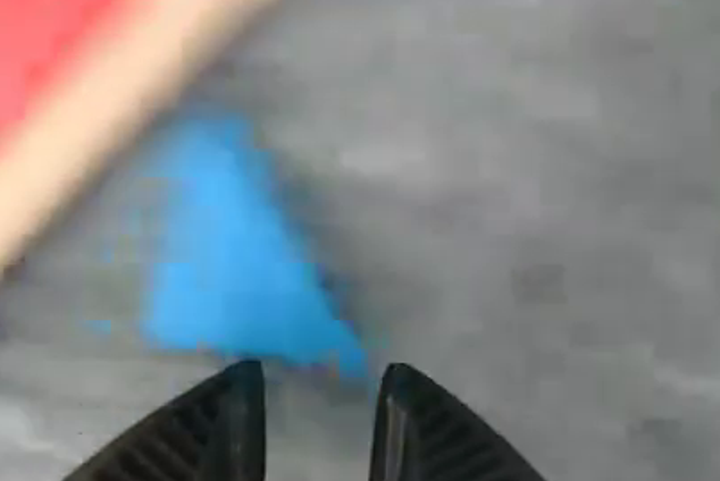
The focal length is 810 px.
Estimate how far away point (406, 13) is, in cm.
11.5
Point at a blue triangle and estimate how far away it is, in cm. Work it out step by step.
Position in the image: (229, 265)
Opposite edges: (253, 356), (261, 149)
Size in pixels = sqrt((261 - 253)**2 + (356 - 149)**2) = 207 px
Actual size ~ 3.3 cm
Depth = focal length * actual size / size in pixels = 810 * 3.3 / 207 = 12.9 cm
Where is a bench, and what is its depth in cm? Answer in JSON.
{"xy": [633, 192], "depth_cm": 12.5}
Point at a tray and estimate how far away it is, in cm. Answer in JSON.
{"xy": [133, 102], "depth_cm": 10.7}
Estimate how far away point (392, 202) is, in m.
0.123
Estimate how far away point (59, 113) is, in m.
0.107
